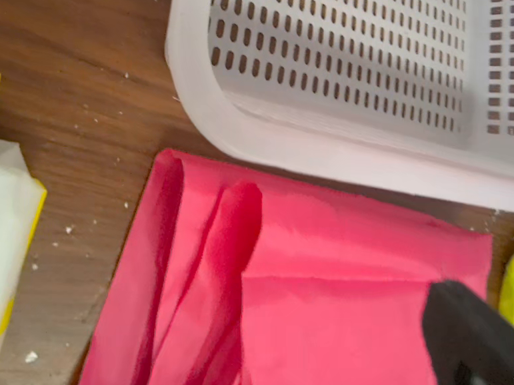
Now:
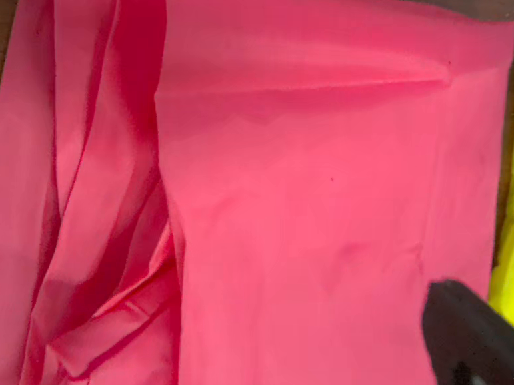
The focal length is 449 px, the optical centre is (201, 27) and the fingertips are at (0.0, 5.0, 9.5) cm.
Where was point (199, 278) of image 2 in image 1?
out of view
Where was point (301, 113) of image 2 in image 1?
[334, 298]
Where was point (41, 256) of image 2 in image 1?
out of view
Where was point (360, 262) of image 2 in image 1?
out of view
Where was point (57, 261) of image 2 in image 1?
out of view
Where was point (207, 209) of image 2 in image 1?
[267, 367]
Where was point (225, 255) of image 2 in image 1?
out of view
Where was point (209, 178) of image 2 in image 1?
[270, 342]
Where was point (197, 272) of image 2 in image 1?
out of view
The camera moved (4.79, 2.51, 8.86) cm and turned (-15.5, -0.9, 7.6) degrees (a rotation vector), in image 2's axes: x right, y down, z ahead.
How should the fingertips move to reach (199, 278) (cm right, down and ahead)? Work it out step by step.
In image 1: out of view, so can't triangulate
Depth ≈ 16.0 cm
Right of the camera ≈ -0.1 cm
Down from the camera ≈ 8.3 cm
From the fingertips = (right, down, depth) - fingertips = (-0.1, 8.3, 16.0) - (0.0, 5.0, 9.5) = (-0.1, 3.3, 6.5) cm
Between the fingers? no
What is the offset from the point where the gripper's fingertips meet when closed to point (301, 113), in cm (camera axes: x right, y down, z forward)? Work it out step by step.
In image 1: (334, 298)
Lens distortion: small
With the camera's turn undone = (334, 298) rotated by (15.5, 0.9, -7.6) degrees = (351, 136)
Shift in x = 351 - 301 = 50 px
Pixels from centre = 351 - 201 = 150 px
Depth = (focal length · move right - pixels from centre · move ahead) / shift = (449 · 4.79 - 150 · 8.86) / 50 = (2150.71 - 1329) / 50 = 821.71 / 50 = 16.4 cm
Right of the camera ≈ 3.7 cm
Down from the camera ≈ 2.9 cm
From the fingertips = (right, down, depth) - fingertips = (3.7, 2.9, 16.4) - (0.0, 5.0, 9.5) = (3.7, -2.1, 6.9) cm
Between the fingers? no
